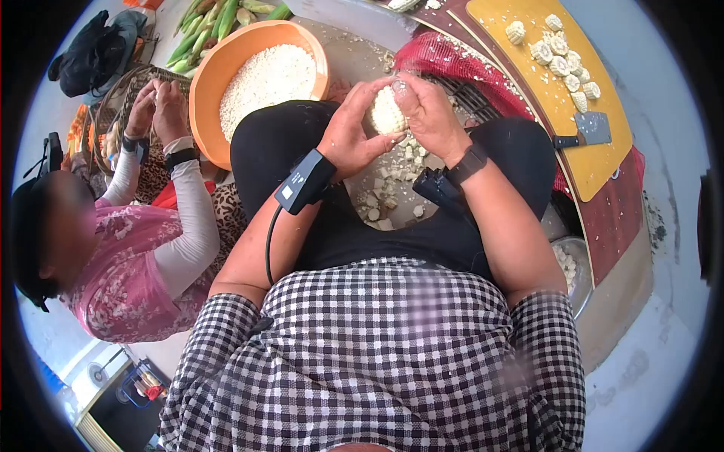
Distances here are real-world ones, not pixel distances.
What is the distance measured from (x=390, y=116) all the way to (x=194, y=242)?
1.199ft

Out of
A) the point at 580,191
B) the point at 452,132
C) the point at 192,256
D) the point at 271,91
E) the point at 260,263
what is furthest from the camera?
the point at 271,91

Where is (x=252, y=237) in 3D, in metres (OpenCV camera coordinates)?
(-0.142, 0.013, 0.275)

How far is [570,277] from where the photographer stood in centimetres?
73.2

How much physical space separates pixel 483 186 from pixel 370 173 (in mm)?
549

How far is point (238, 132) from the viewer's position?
287 mm

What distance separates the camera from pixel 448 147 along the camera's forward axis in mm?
234

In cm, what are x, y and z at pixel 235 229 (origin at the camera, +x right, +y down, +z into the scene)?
(-24.7, 0.5, 40.2)

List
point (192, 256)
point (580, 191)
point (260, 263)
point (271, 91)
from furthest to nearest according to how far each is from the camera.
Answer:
point (271, 91) → point (580, 191) → point (192, 256) → point (260, 263)

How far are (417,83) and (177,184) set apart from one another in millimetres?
408

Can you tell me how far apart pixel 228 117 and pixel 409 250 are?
0.806 m

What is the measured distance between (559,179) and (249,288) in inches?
28.52

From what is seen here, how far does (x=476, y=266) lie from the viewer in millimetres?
313

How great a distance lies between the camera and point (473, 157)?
0.753 feet

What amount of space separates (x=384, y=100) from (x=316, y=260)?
0.772 feet

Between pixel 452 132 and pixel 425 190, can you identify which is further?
pixel 425 190

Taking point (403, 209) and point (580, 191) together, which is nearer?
point (580, 191)

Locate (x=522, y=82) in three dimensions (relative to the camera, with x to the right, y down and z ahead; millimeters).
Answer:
(378, -343, 362)

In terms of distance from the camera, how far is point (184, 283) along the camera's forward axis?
11.98 inches

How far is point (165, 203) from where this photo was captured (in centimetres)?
46.8

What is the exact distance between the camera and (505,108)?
0.435 metres

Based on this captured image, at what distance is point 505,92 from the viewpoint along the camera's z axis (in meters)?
0.391

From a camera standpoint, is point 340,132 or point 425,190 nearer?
point 340,132
